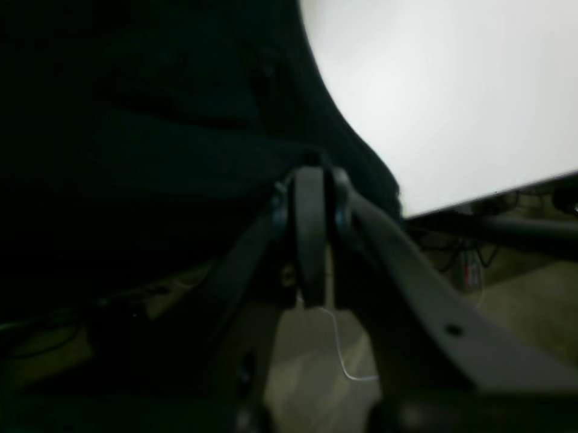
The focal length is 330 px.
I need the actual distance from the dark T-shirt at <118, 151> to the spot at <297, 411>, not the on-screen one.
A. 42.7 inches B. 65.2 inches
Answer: A
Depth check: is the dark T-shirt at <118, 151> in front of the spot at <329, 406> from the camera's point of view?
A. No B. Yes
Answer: B
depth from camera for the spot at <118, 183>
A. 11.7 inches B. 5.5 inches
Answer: B
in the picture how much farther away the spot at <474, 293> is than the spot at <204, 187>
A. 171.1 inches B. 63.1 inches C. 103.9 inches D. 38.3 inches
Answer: D
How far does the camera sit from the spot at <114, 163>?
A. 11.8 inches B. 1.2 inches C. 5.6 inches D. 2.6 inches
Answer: C
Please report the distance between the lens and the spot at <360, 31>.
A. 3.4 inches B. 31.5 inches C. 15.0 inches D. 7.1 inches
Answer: D
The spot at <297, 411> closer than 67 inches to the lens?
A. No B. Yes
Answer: B
